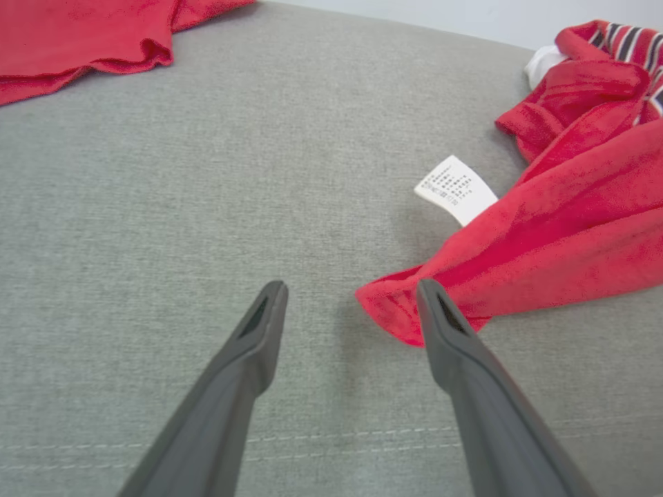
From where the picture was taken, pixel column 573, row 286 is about 0.15 meters away.
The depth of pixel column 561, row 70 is 0.21 meters.
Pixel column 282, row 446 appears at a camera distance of 0.12 meters.
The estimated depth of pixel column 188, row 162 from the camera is 0.17 meters.
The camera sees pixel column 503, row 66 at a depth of 0.30 meters.
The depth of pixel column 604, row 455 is 0.13 meters.
